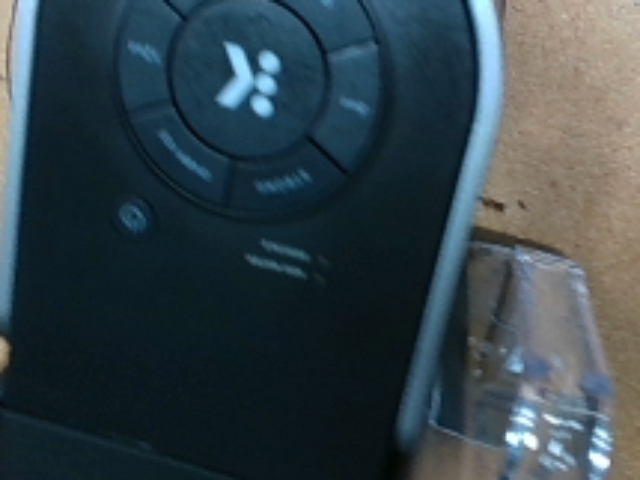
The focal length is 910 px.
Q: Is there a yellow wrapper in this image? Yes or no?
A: No
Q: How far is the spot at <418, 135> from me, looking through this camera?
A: The depth is 21.4 centimeters.
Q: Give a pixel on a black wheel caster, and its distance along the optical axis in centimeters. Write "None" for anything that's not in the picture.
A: None
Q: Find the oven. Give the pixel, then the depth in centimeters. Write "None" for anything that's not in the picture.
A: None
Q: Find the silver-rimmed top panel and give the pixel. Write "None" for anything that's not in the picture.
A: <257, 84>
